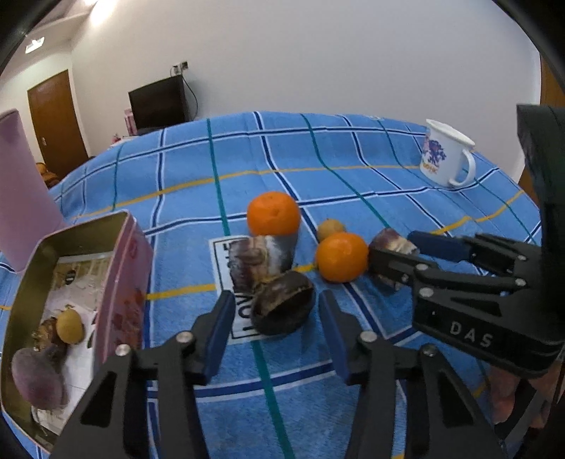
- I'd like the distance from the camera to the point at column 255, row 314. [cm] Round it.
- 11 cm
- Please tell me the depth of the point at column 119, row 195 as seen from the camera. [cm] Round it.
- 25 cm
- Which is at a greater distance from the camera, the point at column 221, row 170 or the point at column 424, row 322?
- the point at column 221, row 170
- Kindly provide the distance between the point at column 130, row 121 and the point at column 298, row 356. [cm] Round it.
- 252 cm
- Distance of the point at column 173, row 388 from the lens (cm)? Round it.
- 5 cm
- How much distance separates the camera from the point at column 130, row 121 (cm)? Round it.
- 160 cm
